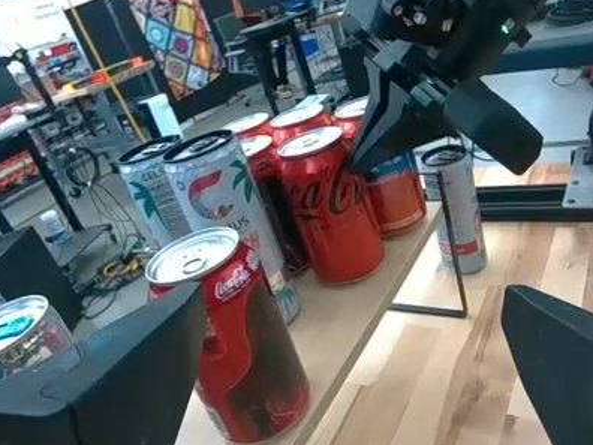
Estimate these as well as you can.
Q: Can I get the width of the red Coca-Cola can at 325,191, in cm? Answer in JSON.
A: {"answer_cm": 6.1}
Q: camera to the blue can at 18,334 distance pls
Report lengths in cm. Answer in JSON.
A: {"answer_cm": 22.2}
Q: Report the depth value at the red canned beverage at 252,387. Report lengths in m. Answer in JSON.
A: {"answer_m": 0.270}
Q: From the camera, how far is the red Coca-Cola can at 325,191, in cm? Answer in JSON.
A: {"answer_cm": 37.0}
